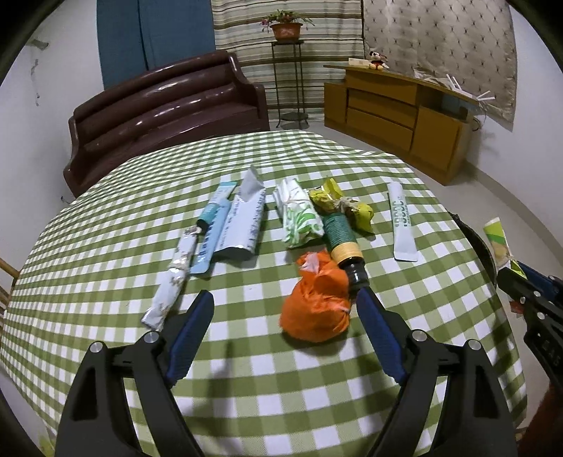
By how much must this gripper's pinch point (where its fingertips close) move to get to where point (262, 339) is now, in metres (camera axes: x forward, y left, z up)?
(0.002, 0.015, -0.034)

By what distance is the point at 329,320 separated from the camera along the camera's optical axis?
108mm

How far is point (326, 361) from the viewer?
0.386 ft

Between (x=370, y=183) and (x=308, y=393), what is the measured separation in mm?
223

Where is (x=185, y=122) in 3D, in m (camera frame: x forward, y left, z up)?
(1.536, 0.856, 0.977)

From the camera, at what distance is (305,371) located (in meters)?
0.114

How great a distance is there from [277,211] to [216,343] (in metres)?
0.141

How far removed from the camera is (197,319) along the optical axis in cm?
8.7

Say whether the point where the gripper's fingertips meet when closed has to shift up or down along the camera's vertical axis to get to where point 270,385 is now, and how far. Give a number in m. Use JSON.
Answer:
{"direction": "down", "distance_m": 0.056}

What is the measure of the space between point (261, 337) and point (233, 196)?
168 millimetres

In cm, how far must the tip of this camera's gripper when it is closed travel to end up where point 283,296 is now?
2.8

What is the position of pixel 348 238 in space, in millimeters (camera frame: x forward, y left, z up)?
(161, -49, -2)

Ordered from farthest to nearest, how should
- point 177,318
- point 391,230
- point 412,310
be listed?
point 391,230 > point 412,310 > point 177,318

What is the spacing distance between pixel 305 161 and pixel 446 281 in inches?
9.31

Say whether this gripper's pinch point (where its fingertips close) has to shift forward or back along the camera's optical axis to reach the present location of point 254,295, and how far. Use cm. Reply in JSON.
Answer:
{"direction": "forward", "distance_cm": 2.8}

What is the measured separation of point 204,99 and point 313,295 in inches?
86.92

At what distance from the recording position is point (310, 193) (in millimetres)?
217

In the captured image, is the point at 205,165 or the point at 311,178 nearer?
the point at 311,178

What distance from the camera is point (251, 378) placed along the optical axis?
0.370 ft

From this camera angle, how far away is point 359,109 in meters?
1.533

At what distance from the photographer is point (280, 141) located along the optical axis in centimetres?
39.9

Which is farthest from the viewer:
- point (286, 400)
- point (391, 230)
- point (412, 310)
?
point (391, 230)

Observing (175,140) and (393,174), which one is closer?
(393,174)

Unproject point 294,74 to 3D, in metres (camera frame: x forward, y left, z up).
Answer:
(1.719, -0.094, 1.621)

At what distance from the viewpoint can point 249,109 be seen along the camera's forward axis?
163.3cm

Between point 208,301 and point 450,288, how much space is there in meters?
0.179
